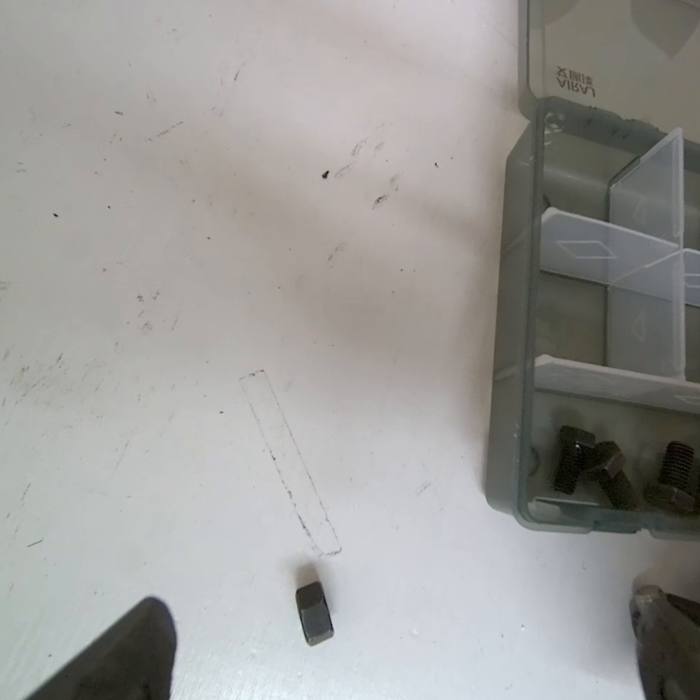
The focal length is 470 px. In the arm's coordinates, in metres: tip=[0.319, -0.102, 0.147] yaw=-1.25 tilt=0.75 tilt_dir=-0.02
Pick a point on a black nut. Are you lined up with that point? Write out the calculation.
Black nut: at (314, 613)
Spot straight below the gripper: (322, 542)
Error right in the picture ≈ -0.004 m
Error up in the picture ≈ -0.025 m
Picture right, in the arm's axes = (cos(yaw), sin(yaw)) = (cos(-1.25), sin(-1.25)) = (0.315, -0.949)
Picture up, in the arm's axes = (-sin(yaw), cos(yaw)) = (0.949, 0.315)
Move = error right × picture right + error up × picture up = -0.004 × (0.315, -0.949) + (-0.025) × (0.949, 0.315) = (-0.025, -0.004) m
Goal = tip + move = (0.319, -0.102) + (-0.025, -0.004) = (0.294, -0.106) m
Distance to move = √((-0.025)² + (-0.004)²) = 0.025 m
Lined up (within 0.02 m)? 0.025 ≥ 0.02, so no
